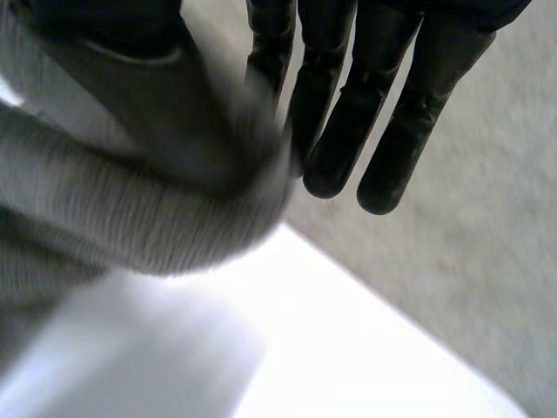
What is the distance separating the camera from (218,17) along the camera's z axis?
1.990ft

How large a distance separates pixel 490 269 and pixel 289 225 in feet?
1.086

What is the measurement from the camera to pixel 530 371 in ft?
1.760

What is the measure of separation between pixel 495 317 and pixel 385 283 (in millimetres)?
173

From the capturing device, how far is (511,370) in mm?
545

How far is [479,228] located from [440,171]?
0.348 ft

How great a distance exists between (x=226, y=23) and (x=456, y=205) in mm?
496

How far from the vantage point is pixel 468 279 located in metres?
0.545

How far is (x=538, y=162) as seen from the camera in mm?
491

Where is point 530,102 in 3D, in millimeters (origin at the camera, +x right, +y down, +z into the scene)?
(363, -148, 483)

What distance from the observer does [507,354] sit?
54.3 cm

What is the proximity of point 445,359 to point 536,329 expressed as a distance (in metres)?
0.147

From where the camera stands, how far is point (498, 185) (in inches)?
20.14

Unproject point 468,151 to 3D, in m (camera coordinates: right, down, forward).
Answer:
(0.294, -0.084, 0.518)

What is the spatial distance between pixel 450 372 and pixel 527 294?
169mm

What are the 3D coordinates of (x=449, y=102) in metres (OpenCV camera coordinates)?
(0.264, -0.157, 0.516)

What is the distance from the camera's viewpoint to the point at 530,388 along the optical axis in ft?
1.772

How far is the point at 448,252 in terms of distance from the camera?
54.8cm
